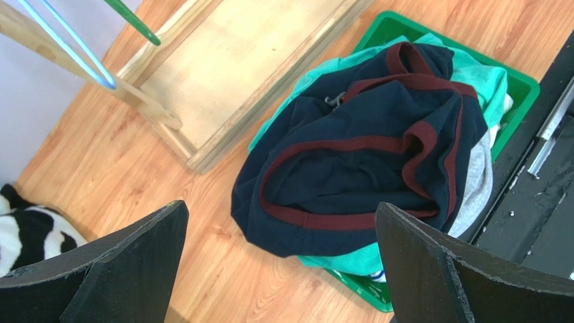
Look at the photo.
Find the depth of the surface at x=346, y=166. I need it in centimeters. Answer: The surface at x=346, y=166 sits about 37.9 centimeters away.
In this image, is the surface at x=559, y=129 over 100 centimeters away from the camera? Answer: no
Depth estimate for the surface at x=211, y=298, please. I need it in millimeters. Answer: The camera is 536 millimeters from the surface at x=211, y=298.
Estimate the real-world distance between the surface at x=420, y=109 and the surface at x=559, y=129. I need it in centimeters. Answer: It comes to 29.3 centimeters.
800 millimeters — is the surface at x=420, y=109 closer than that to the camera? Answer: yes
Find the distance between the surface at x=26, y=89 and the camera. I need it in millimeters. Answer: Estimated at 582 millimeters.
